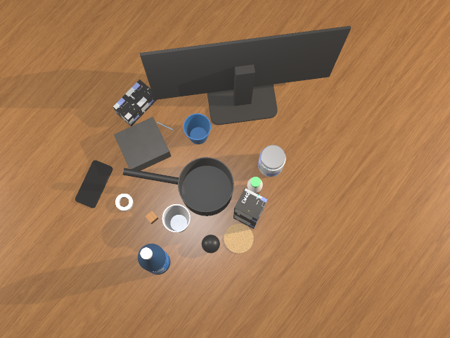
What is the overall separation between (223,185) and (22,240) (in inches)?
25.51

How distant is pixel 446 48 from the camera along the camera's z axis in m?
2.062

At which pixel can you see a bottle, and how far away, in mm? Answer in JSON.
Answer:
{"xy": [153, 259], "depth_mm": 1669}

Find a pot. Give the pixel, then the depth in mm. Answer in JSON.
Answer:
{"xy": [198, 184], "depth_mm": 1952}

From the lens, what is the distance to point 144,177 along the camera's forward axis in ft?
6.070

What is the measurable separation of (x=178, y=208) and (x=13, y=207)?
533mm

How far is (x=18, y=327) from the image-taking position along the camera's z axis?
6.092 feet

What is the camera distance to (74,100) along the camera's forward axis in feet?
6.626

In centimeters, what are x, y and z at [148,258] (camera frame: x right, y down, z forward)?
(-19.9, 23.2, 160.5)

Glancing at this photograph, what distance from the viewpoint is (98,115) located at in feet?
6.587

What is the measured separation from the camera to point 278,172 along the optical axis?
192.3cm

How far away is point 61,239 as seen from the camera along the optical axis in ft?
6.288

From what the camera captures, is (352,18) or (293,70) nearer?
(293,70)

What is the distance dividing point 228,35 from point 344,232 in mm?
756

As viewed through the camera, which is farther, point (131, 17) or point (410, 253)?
point (131, 17)

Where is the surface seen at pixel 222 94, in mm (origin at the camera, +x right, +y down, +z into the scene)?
(-8, -245, 2014)

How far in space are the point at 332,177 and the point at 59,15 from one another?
106.3cm

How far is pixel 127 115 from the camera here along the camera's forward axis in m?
1.932
